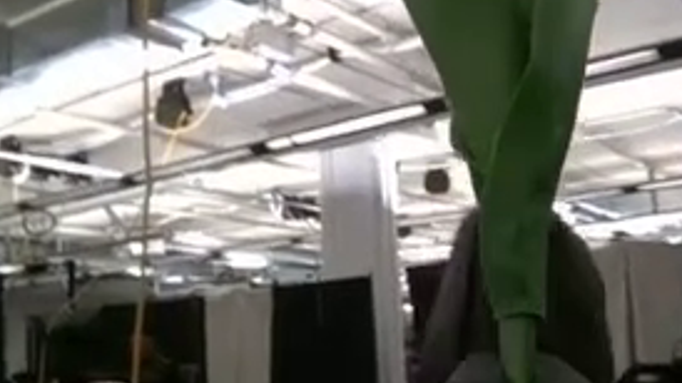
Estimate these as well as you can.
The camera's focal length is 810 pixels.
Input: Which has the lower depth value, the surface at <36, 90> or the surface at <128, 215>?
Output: The surface at <36, 90>.
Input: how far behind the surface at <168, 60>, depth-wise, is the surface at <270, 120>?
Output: 1.13 m.
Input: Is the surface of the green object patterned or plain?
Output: Plain, with some folds or ridges
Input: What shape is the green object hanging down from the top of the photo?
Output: Long, tapering downward
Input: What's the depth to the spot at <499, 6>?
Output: 0.11 m.
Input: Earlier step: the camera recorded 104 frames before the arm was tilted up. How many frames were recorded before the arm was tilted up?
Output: 104 frames
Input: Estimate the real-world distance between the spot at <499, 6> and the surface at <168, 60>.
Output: 4.40 m.
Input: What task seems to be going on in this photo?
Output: The task can't be told from this view, which mostly shows a ceiling and a green object.
